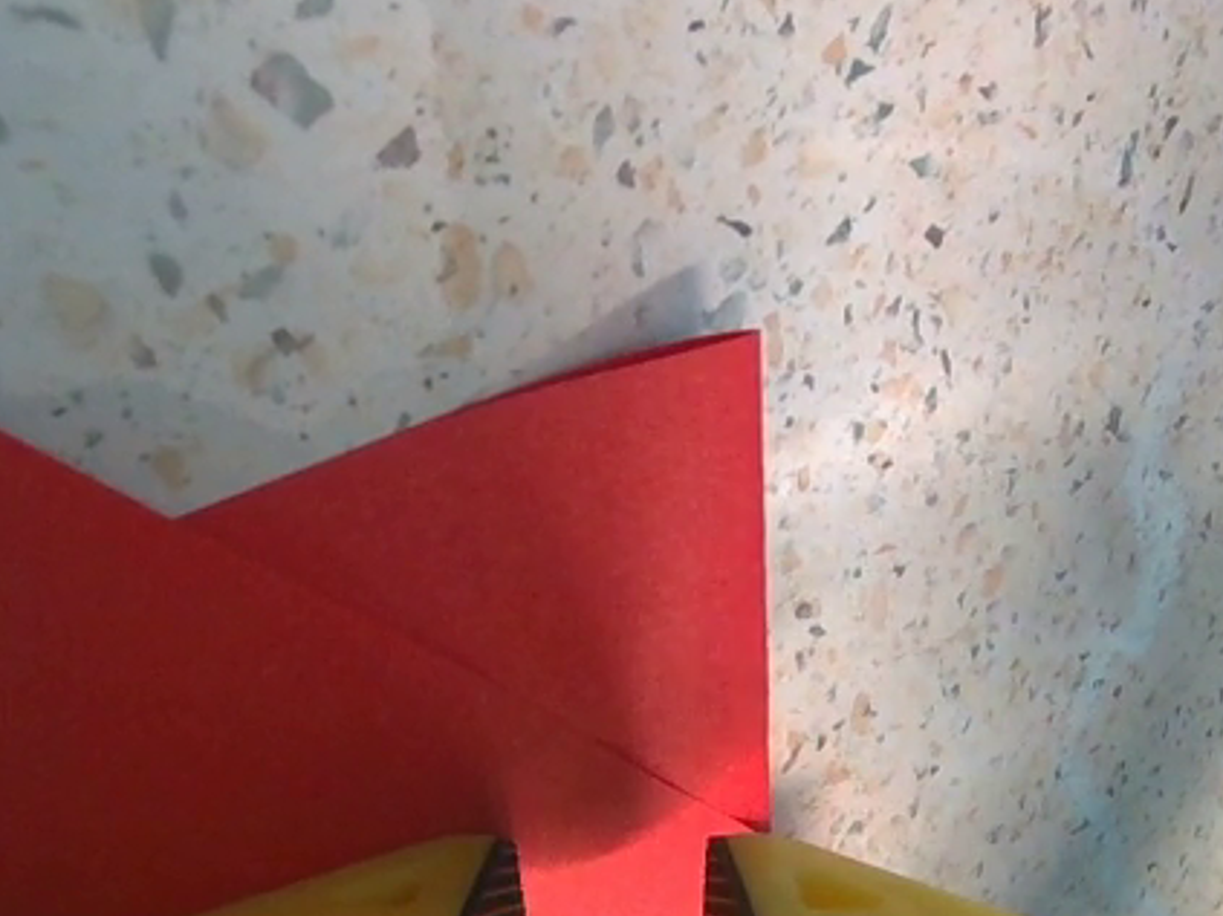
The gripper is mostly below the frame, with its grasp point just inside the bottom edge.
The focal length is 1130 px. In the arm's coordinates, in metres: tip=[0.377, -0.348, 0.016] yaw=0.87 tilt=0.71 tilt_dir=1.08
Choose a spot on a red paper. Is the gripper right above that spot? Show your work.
Red paper: pixel (15, 726)
Going straight down, the gripper lands at: (574, 860)
Gap right in the image ≈ -0.039 m
Gap up in the image ≈ 0.028 m
Image right, in the arm's axes = (cos(yaw), sin(yaw)) = (cos(0.87), sin(0.87)) = (0.645, 0.764)
Image up, in the arm's axes = (-sin(yaw), cos(yaw)) = (-0.764, 0.645)
Move = gap right × image right + gap up × image up = -0.039 × (0.645, 0.764) + 0.028 × (-0.764, 0.645) = (-0.047, -0.012) m
New position = tip + move = (0.377, -0.348) + (-0.047, -0.012) = (0.330, -0.360) m
Length of the move = √((-0.047)² + (-0.012)²) = 0.049 m
Lined up (within 0.02 m)? 0.049 ≥ 0.02, so no
